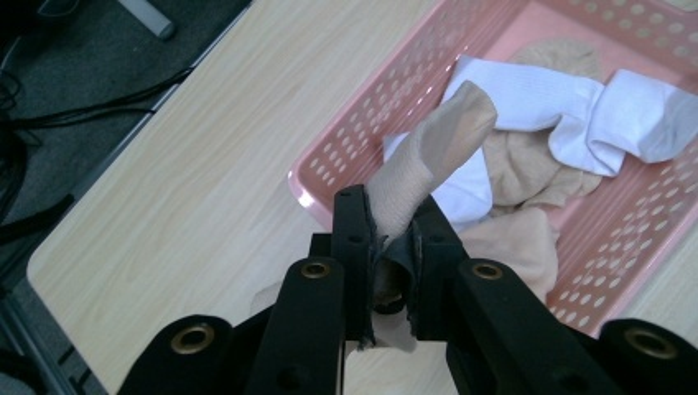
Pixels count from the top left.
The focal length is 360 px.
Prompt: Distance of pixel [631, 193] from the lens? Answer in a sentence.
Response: Pixel [631, 193] appears at a camera distance of 28.1 cm.

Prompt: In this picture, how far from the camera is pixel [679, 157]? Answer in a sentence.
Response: In this image, the depth of pixel [679, 157] is roughly 26.1 cm.

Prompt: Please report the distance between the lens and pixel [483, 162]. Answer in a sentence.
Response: Looking through the camera, pixel [483, 162] is about 29.1 cm away.

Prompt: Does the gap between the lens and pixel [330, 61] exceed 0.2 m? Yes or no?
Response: Yes.

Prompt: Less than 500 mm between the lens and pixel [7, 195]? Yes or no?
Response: No.

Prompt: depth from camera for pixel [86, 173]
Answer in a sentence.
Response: Pixel [86, 173] appears at a camera distance of 118.4 cm.

